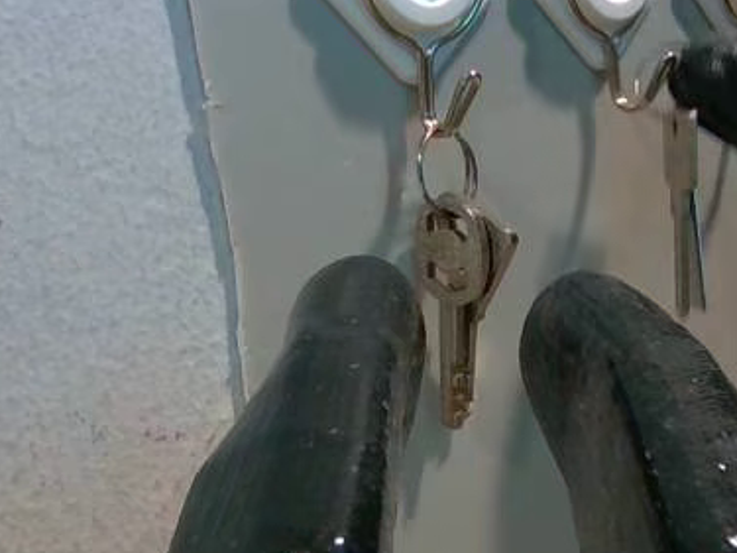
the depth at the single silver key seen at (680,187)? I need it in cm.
The camera is 21.7 cm from the single silver key seen at (680,187).
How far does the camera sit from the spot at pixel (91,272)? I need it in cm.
Estimated at 16.0 cm.
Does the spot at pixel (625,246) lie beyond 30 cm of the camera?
no
